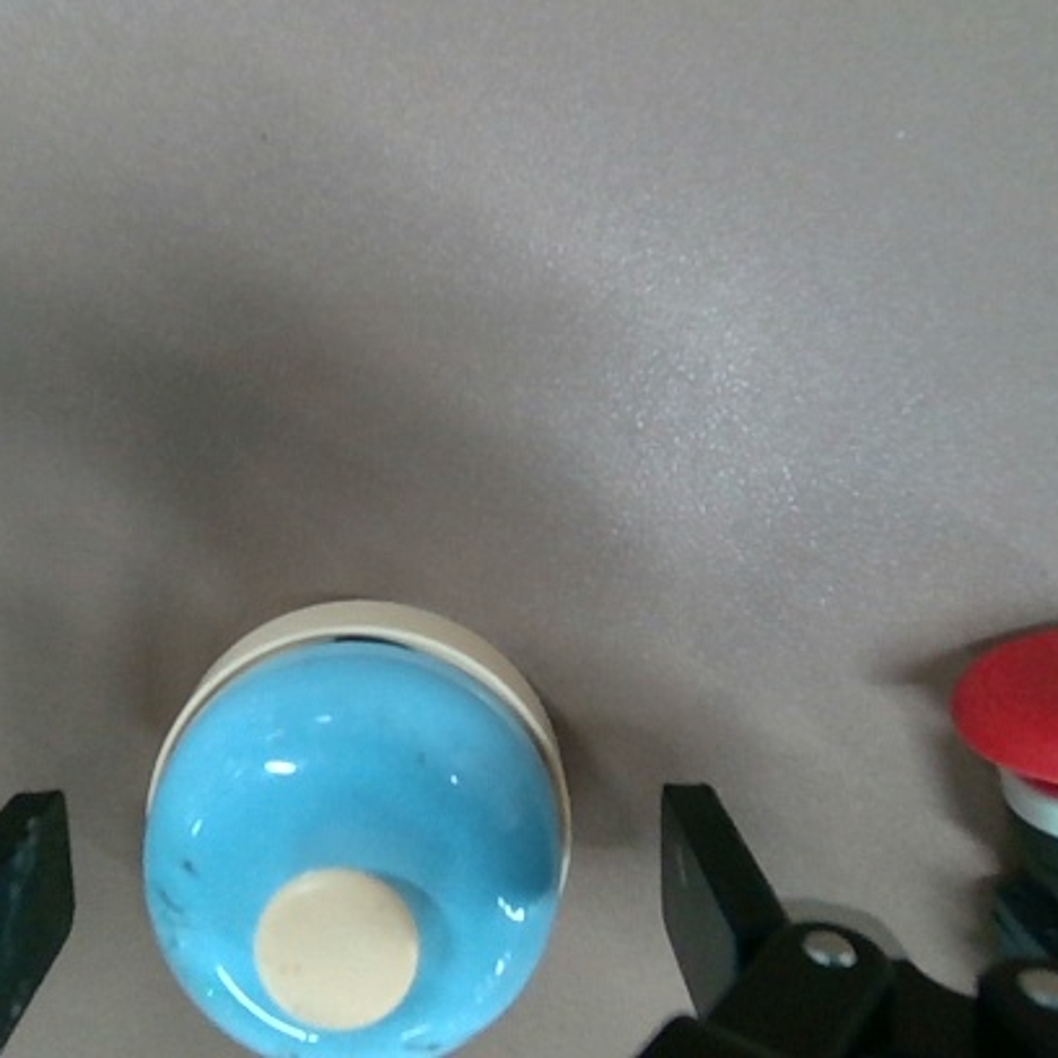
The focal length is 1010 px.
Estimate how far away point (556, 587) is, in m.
0.153
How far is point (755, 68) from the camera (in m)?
0.145
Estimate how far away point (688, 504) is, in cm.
15.1
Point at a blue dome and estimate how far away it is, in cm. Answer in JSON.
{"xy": [353, 753], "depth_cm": 12.2}
